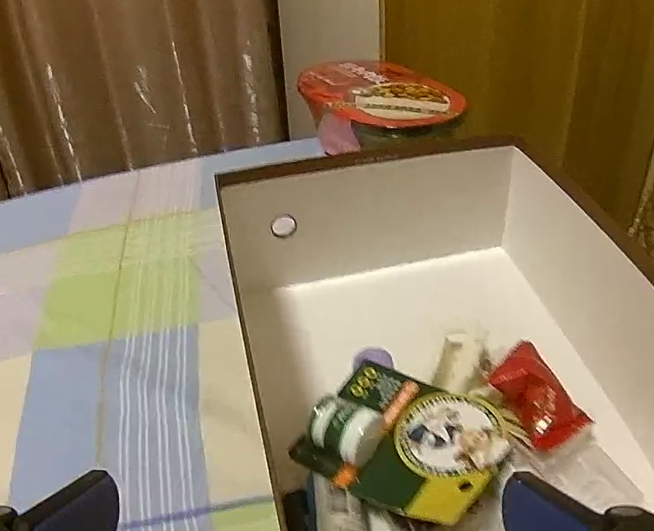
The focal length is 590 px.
Input: Give the depth of point (104, 397) relative to the camera. Measure in centimeters. Answer in JSON.
Output: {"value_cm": 41.6}
Input: How far do you reckon point (104, 397) is from the counter located at (7, 337)? Measure in centimeters. Answer in JSON.
Output: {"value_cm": 13.9}
Input: I'm trying to tell which is farther from the camera, the counter located at (7, 337) or point (238, 403). Answer in JSON.
Output: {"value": "counter located at (7, 337)"}
Input: How much farther away does point (208, 105) sit than point (579, 495)? Measure in centimeters. Answer in JSON.
Output: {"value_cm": 126.7}
Input: Depth reading at point (585, 148)? Measure in centimeters. Answer in JSON.
Output: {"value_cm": 88.7}
